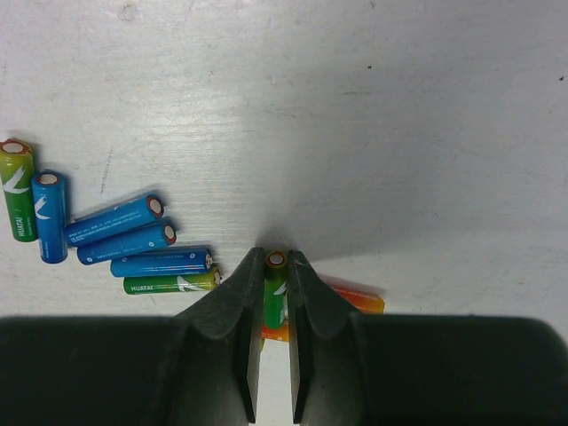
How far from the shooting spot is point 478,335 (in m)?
0.033

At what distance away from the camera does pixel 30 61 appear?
106 mm

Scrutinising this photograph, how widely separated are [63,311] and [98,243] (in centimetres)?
7.3

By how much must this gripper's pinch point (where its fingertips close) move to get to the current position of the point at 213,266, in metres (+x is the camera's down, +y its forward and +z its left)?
(0.005, 0.005, 0.027)

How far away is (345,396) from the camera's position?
3.5 centimetres

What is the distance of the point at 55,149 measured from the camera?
12.5cm

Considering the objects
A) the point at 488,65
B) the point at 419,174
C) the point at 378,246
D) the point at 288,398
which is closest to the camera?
the point at 488,65

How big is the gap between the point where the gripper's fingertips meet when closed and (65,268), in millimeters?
102

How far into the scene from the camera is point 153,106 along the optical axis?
113 millimetres

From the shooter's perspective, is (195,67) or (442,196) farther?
(442,196)

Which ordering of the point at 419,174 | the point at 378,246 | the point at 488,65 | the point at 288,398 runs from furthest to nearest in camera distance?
the point at 288,398 → the point at 378,246 → the point at 419,174 → the point at 488,65

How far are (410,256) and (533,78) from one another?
76 mm

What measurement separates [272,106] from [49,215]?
0.095 m

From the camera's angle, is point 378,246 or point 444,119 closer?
point 444,119

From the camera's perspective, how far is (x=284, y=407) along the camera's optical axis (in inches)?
9.49

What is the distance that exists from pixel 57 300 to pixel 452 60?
205mm

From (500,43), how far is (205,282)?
13.3 cm

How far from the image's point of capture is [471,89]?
0.104m

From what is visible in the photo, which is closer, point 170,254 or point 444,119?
point 444,119

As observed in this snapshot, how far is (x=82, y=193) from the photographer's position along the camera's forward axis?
0.446 feet

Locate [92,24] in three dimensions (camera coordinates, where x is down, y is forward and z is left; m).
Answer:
(-0.054, 0.099, 0.054)

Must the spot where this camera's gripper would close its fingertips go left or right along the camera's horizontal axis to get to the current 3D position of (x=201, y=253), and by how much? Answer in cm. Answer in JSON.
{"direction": "left", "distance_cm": 3.0}

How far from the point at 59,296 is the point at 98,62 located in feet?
0.426

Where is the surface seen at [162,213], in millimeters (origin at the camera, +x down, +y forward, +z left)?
(1, 135, 46)

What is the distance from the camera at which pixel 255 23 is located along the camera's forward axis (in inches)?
3.80

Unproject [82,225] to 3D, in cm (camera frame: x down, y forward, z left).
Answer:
(0.6, 13.7, 7.9)

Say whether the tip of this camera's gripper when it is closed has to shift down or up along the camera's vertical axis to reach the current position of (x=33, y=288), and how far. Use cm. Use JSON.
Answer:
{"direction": "down", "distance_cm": 2.0}
